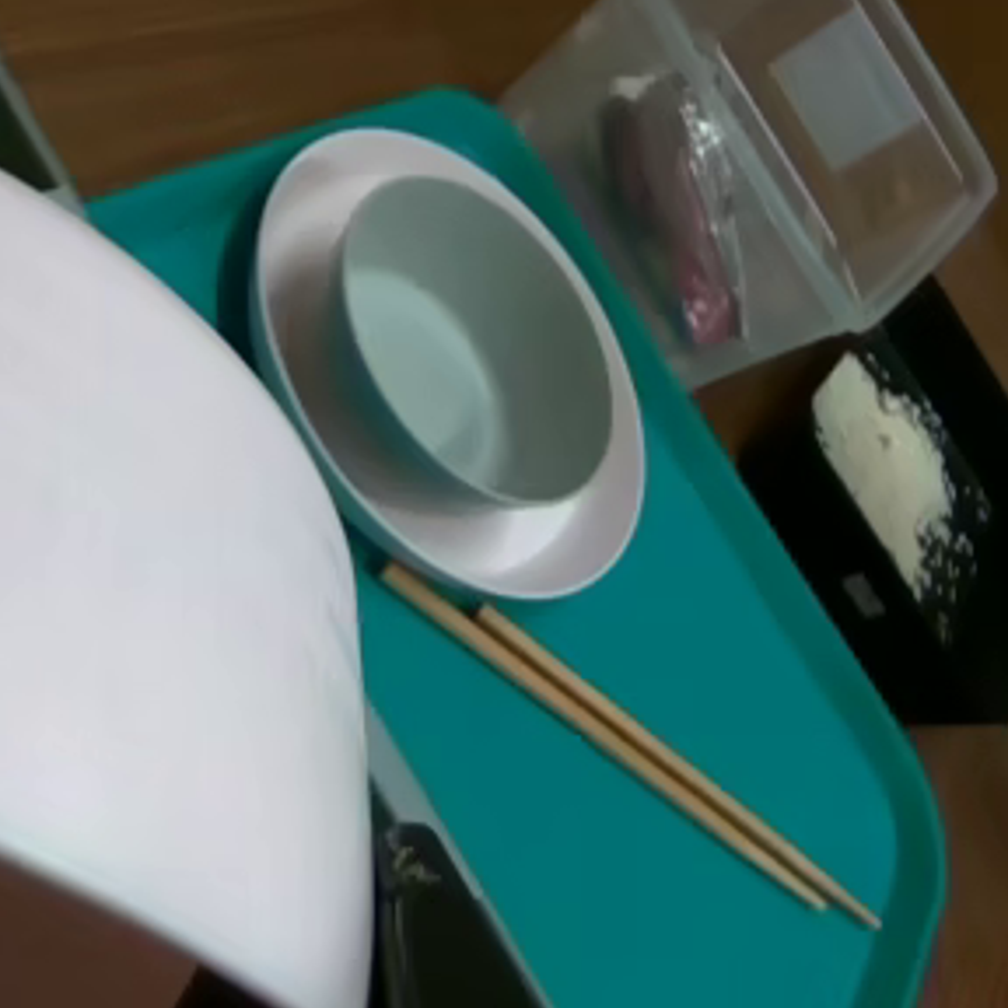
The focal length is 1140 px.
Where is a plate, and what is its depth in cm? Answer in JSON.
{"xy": [523, 554], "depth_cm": 41.4}
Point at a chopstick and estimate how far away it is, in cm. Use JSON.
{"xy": [491, 649], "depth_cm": 38.2}
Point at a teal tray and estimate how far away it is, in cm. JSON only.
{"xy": [726, 992], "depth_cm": 40.4}
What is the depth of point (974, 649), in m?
0.623
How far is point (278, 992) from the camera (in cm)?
6.3
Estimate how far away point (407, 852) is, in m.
0.085
